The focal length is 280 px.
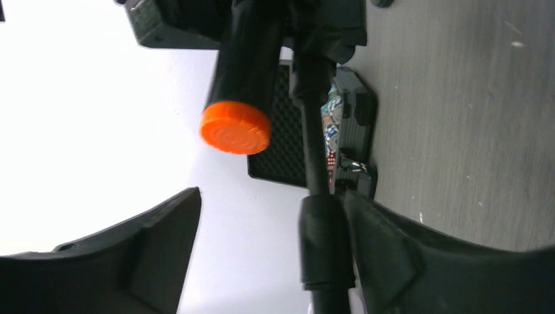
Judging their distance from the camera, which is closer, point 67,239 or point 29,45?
point 29,45

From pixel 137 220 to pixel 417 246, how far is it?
0.288ft

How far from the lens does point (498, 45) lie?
0.631 feet

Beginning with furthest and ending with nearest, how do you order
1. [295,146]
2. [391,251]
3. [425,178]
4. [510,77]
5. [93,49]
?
[93,49], [295,146], [425,178], [510,77], [391,251]

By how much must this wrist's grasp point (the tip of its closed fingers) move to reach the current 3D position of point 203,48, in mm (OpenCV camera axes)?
(-41, -84, 20)

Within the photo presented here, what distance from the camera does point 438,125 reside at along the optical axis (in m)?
0.268

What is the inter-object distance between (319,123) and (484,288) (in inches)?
4.21

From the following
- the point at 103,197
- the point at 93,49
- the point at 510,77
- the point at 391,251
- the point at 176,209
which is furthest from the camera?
the point at 103,197

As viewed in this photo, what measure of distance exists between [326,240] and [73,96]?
983 mm

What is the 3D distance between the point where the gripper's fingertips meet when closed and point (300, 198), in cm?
72.1

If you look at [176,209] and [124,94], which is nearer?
[176,209]

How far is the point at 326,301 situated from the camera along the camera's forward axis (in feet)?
0.348

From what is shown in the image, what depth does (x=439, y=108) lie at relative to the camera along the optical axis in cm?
26.6

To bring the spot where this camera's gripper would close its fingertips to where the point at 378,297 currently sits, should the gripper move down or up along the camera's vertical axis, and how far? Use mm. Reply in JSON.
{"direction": "down", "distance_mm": 35}

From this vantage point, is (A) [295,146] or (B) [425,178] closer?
(B) [425,178]

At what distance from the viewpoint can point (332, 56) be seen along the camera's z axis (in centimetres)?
17.6

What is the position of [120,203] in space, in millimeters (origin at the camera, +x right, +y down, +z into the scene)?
(-505, 146, 902)

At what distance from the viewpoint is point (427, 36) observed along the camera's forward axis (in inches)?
11.34

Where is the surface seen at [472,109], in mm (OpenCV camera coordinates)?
(153, -38, 218)

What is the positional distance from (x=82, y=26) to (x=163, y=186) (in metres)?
0.510

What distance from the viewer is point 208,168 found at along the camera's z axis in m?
0.863

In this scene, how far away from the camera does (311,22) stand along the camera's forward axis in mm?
169

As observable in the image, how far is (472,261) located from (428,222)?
264 mm

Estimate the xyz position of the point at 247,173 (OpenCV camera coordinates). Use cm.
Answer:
(-8.6, 4.6, 82.2)

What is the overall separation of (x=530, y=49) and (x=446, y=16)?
0.356 feet

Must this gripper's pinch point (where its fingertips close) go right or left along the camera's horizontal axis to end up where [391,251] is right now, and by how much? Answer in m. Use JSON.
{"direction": "right", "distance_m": 0.041}

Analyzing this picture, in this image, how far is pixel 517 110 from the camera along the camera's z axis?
0.177 meters
